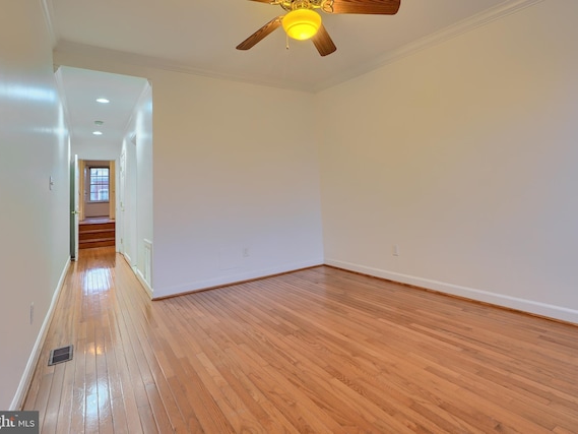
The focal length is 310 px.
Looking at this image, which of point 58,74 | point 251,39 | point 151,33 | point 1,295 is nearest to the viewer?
point 1,295

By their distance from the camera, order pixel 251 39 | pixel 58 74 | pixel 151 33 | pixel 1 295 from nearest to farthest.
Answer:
pixel 1 295 < pixel 251 39 < pixel 151 33 < pixel 58 74

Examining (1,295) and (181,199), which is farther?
(181,199)

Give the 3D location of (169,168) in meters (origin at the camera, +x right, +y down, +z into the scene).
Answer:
(-1.36, -0.56, 3.55)

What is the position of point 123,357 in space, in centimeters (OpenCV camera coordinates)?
(-115, 98, 217)

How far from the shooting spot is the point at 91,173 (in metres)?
11.5

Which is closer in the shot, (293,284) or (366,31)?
(366,31)

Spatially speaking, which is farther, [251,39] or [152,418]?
[251,39]

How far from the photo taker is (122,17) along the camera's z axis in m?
2.65

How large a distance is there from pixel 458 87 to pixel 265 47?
2.00 metres

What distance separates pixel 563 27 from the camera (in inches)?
93.2

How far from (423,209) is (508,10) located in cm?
190

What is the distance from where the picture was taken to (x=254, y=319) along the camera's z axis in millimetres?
2771

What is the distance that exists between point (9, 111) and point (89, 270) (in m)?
4.12

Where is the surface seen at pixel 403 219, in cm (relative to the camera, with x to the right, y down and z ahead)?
(135, 3, 360)

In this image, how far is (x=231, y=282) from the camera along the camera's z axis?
12.9 ft

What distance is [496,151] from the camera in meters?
2.77

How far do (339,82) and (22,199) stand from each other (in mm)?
3779

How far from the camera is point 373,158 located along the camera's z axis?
3.92m

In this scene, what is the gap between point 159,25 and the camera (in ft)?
9.13

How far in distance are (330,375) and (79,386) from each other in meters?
1.48

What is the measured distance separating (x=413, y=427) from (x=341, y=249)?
3.10m

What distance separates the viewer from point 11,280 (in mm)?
1596
